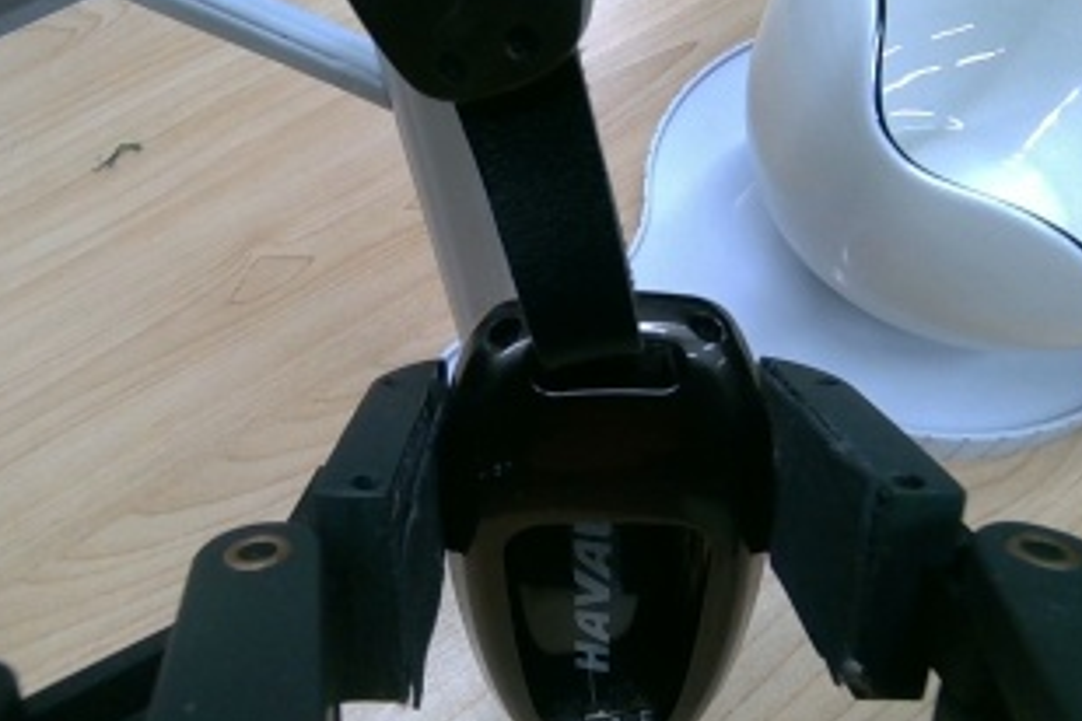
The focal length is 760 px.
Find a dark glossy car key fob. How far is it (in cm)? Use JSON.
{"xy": [604, 456], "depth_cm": 8.7}
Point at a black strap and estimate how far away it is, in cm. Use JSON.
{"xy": [526, 127], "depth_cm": 7.2}
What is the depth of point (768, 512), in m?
0.090
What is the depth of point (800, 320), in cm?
23.0
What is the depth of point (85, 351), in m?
0.249
